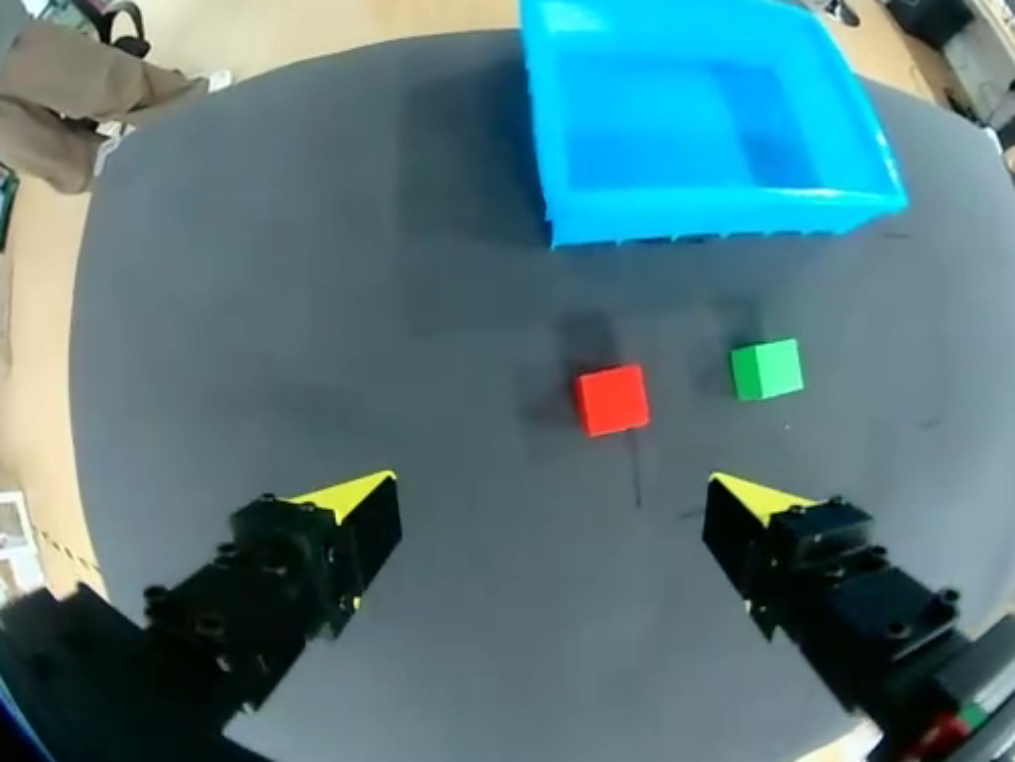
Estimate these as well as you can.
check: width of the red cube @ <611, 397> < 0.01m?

No

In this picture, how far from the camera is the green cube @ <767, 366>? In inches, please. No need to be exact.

8in

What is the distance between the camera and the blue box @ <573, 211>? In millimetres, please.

175mm

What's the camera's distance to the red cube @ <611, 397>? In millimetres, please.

200mm

